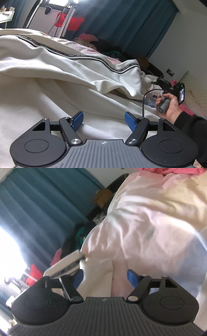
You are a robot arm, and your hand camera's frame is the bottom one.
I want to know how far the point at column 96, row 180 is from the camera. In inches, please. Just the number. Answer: 50.3
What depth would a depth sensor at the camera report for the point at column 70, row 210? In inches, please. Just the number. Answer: 48.5
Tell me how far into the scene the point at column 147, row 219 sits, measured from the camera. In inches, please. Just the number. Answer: 8.0
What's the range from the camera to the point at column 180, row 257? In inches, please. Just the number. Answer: 4.2
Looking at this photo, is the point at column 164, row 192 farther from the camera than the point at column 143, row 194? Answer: nope
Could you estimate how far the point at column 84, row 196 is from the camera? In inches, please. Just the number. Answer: 50.2
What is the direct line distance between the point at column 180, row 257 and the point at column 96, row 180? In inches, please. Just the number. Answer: 65.6
